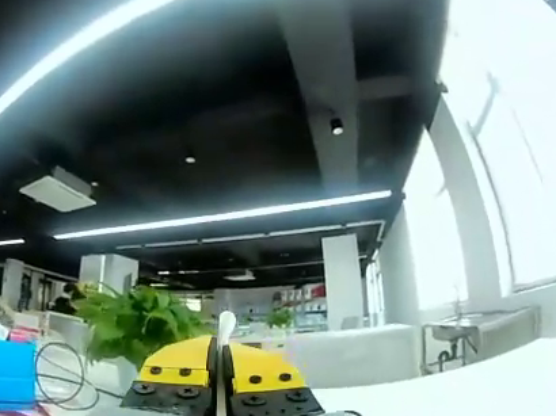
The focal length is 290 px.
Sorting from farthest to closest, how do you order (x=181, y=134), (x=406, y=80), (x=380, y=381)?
(x=181, y=134), (x=406, y=80), (x=380, y=381)

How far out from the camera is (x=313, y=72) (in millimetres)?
2168

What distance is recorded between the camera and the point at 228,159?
314.7 cm

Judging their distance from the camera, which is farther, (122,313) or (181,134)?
(181,134)

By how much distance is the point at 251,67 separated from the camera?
83.22 inches

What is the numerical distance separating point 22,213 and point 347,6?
18.127 feet

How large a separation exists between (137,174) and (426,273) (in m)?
3.76

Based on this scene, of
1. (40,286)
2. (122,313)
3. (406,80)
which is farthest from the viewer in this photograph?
(40,286)

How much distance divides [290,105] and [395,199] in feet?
8.66

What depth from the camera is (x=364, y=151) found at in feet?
10.63

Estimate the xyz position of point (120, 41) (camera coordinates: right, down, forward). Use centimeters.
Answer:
(-114.3, -127.5, 165.9)

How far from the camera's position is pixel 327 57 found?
2.03 m

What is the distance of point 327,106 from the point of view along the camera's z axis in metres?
2.53

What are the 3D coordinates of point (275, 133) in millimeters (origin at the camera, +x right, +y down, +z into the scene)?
(-9, -753, 2856)

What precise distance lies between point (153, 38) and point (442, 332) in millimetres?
3023

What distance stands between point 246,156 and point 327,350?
2.54 m

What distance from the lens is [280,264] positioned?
5357 millimetres

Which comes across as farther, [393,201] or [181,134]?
[393,201]

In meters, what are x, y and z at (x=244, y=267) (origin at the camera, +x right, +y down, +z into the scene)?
(-0.611, 1.130, 5.342)

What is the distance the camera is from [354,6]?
165.8cm

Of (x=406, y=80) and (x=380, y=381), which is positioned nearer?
(x=380, y=381)

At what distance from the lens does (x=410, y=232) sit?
12.618ft

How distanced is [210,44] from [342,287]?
4.30 m
